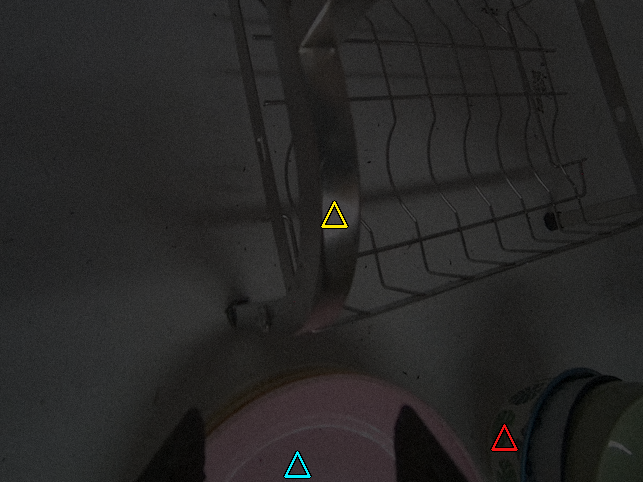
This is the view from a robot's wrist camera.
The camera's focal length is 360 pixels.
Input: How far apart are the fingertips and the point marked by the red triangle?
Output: approximately 21.4 cm
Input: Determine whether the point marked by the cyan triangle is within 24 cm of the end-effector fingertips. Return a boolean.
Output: true
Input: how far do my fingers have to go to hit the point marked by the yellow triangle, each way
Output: right 1.0 cm, up 4.8 cm and forward 1.9 cm
